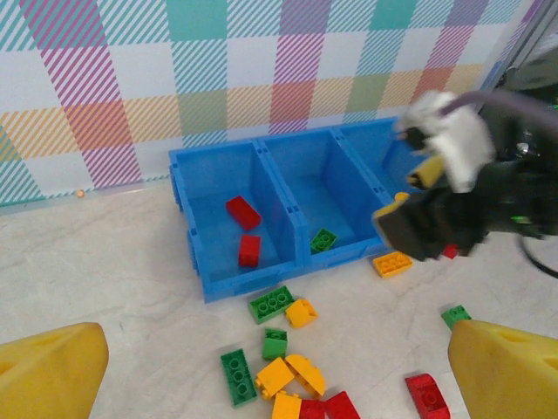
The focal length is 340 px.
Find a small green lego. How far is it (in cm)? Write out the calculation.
Location: (275, 336)
Endpoints: (273, 359), (277, 329)
Apparent span = sqrt((277 - 273)^2 + (359 - 329)^2) = 30 px
Actual span: about 4.0 cm
Distance from the camera = focal length * actual span / apparent span = 340 * 4.0 / 30 = 45.3 cm
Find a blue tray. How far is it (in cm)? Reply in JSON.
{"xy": [309, 181], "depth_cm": 70.3}
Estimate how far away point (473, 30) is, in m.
0.708
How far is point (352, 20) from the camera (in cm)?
59.2
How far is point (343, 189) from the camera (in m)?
0.636
